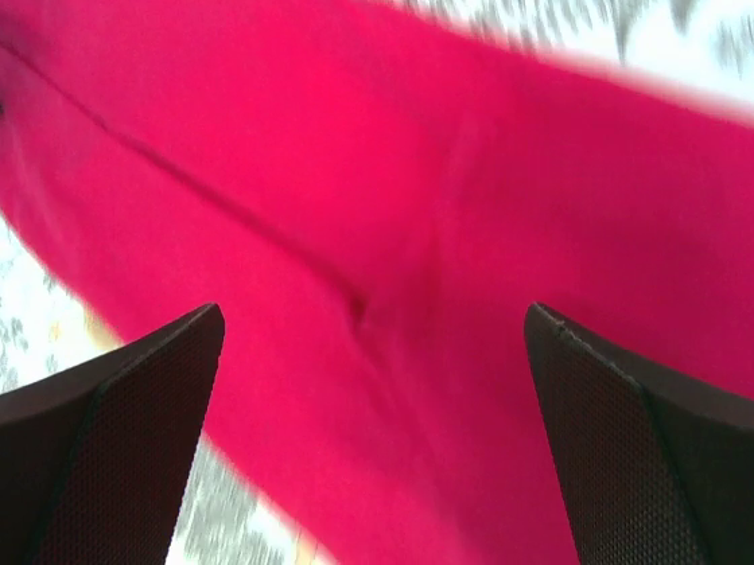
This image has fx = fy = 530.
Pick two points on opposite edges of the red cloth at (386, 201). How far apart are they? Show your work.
True span ~ 22.2 cm
Endpoints: (277, 503), (448, 32)
Span in the image = sqrt((448 - 277)**2 + (503 - 32)**2) = 501 px
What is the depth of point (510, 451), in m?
0.192
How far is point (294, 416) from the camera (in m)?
0.241
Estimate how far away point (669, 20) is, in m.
0.175
